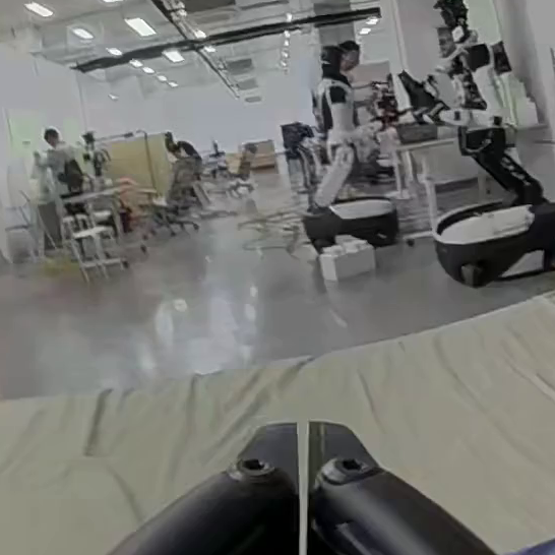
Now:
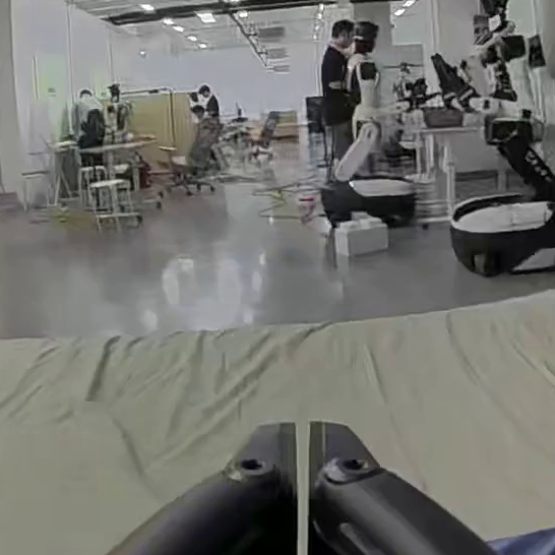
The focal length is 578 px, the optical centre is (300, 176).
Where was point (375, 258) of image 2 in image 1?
[363, 280]
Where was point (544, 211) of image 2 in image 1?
[526, 215]
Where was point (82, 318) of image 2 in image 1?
[78, 370]
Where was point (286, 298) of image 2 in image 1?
[278, 329]
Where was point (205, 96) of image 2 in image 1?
[177, 134]
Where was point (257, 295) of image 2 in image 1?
[251, 329]
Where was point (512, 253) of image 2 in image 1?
[499, 260]
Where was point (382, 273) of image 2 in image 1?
[371, 295]
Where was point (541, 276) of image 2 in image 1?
[530, 281]
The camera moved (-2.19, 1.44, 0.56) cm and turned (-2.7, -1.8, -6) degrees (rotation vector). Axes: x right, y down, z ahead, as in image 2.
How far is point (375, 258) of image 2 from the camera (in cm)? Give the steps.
In image 1: (363, 280)
Lens distortion: small
Without the rotation = (363, 280) rotated by (2.7, 1.8, 6) degrees = (371, 259)
Shift in x = 371 - 375 = -4 px, too small to triangulate
Depth by eye ~ 353.9 cm
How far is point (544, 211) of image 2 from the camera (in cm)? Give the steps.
In image 1: (526, 215)
Lens distortion: too large to triangulate
Depth by eye ~ 278.4 cm
